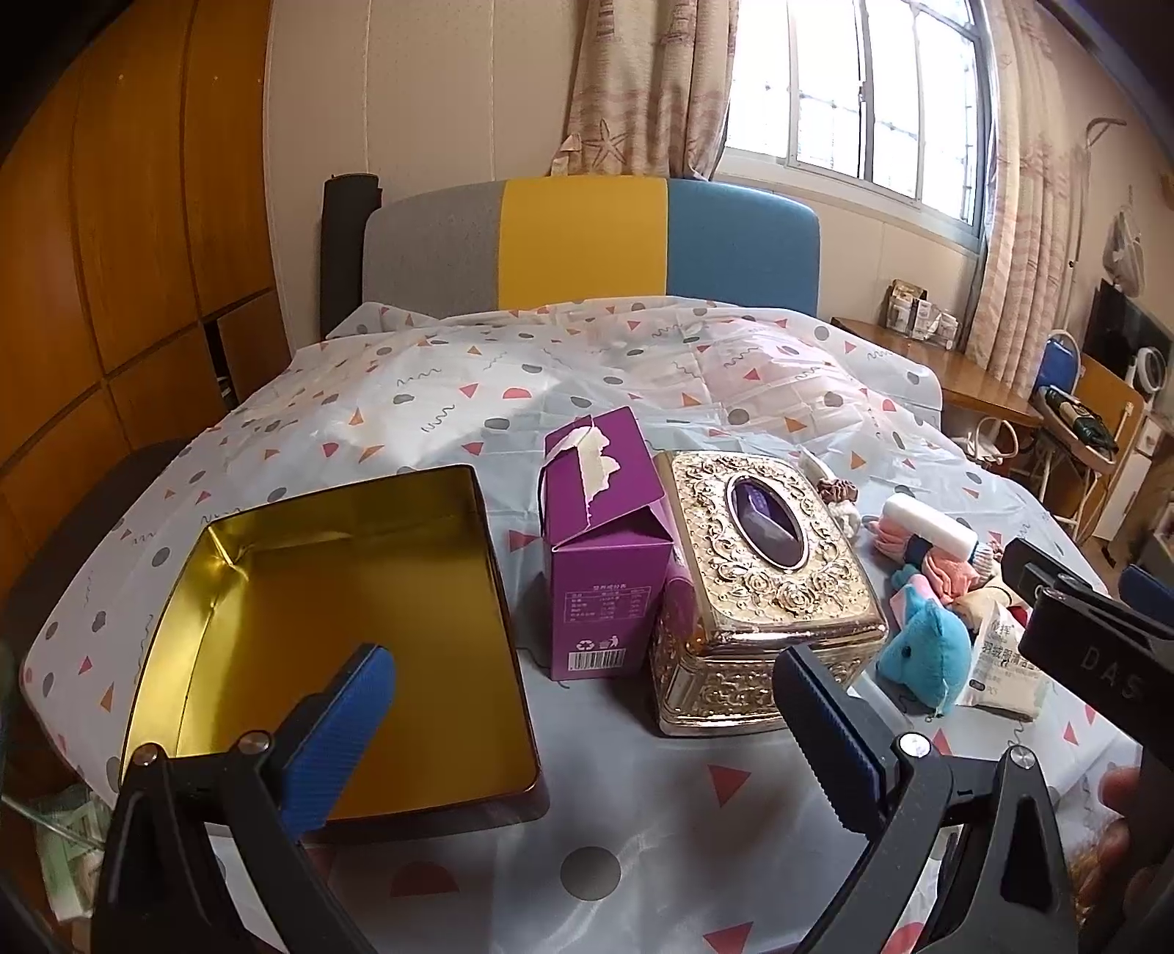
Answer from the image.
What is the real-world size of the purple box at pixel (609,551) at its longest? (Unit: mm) Roughly 162 mm at its longest.
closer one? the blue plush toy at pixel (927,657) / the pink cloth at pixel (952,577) The closer one is the blue plush toy.
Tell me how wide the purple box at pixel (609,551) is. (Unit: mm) Around 61 mm across.
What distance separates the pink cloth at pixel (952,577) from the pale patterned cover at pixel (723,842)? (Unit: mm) About 290 mm, straight-line.
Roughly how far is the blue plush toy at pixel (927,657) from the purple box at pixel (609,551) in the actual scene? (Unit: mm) That's roughly 235 mm.
